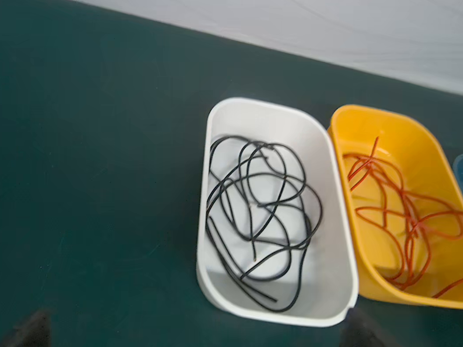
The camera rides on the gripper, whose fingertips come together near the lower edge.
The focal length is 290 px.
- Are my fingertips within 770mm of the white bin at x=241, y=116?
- yes
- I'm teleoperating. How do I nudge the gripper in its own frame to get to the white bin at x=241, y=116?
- 69mm to the right, 40mm down, 320mm forward
